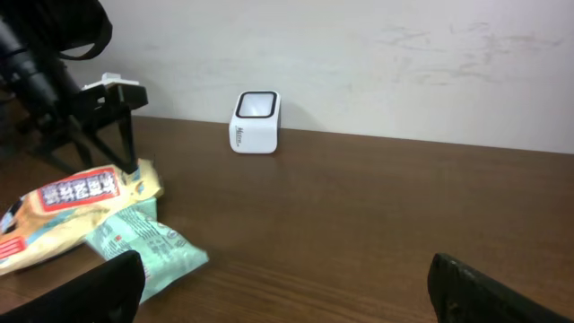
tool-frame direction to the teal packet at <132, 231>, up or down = down
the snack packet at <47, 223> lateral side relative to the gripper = left
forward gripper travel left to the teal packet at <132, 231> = 17.3 cm
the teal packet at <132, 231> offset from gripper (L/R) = left 16.1 cm
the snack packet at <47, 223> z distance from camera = 33.0 cm
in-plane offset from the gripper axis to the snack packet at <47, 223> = left 27.3 cm, down 13.2 cm
